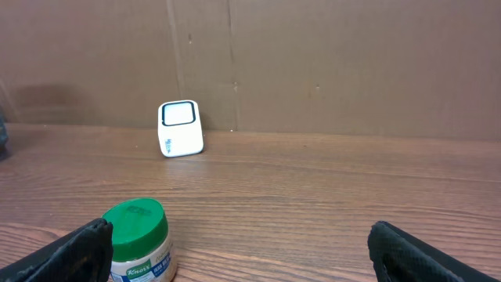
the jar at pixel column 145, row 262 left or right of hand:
Left
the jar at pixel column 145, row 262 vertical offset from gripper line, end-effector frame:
Down 5 inches
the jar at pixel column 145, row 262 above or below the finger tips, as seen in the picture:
Below
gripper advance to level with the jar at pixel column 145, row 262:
4 inches
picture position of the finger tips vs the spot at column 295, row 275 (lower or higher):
Higher
